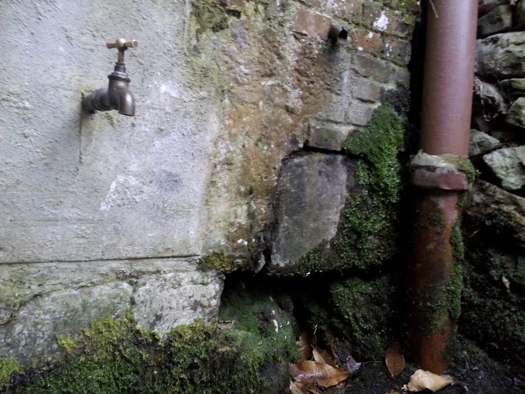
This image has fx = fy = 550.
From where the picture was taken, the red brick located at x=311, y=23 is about 97.2 centimetres away.
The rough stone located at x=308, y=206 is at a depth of 98.8 centimetres.
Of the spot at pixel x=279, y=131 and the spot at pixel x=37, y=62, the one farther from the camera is the spot at pixel x=279, y=131.
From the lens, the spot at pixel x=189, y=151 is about 88.2 centimetres away.
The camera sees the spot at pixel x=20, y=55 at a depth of 74.2 centimetres.
